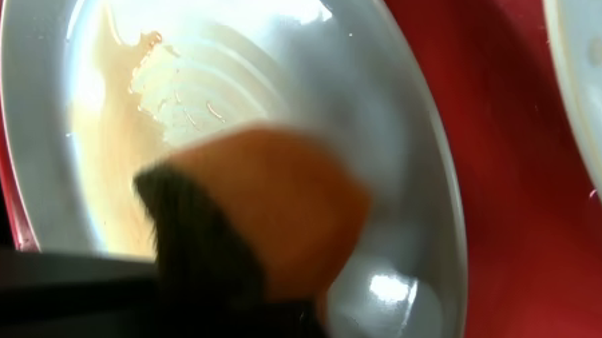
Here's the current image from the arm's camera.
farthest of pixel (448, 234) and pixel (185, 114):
pixel (185, 114)
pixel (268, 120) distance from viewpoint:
0.114 metres
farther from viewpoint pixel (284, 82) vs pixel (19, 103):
pixel (19, 103)
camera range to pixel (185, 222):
0.093 metres
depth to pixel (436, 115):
0.090 metres
